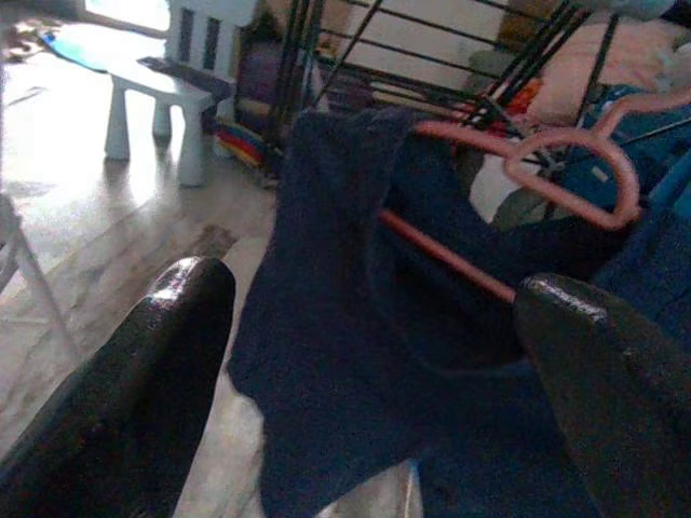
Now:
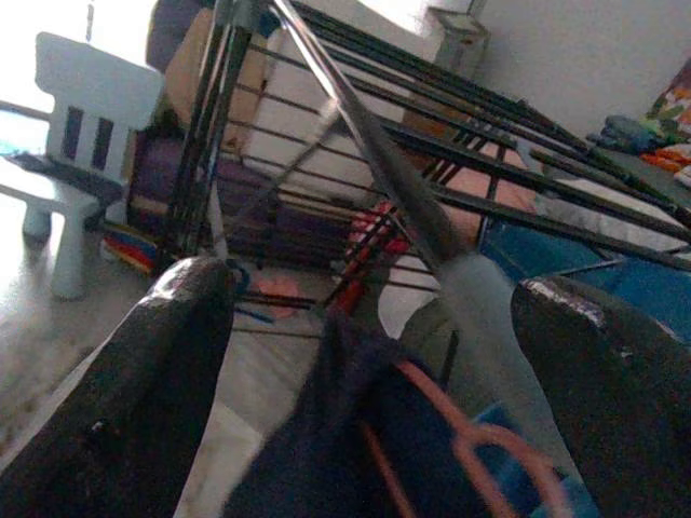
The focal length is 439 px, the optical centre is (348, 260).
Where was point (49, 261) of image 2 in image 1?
[174, 155]
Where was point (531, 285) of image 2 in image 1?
on the gripper
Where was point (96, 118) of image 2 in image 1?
[205, 17]
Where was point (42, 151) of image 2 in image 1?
[162, 55]
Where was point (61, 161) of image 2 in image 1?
[178, 62]
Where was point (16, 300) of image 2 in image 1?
[152, 186]
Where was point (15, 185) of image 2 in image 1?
[143, 81]
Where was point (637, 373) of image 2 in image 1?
on the gripper
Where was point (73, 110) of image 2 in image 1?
[186, 11]
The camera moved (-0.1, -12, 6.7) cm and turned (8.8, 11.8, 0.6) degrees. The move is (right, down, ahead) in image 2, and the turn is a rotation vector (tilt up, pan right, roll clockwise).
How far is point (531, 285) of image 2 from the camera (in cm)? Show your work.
Same point in image 1: it moves with the camera, so can't triangulate
Estimated depth ~ 9.7 cm
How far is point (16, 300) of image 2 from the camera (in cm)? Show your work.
Same point in image 1: (152, 186)
Lens distortion: small
With the camera's turn undone = (152, 186) rotated by (-8.8, -11.8, -0.6) degrees = (34, 252)
Disparity in y = 252 - 300 = -48 px
Pixels from centre = 252 - 260 = -8 px
Depth = (focal length * move down - pixels from centre * move ahead) / disparity = (439 * (-12) - (-8) * 6.7) / (-48) = (-5268 - (-53.6)) / (-48) = -5214.4 / (-48) = 108.6 cm
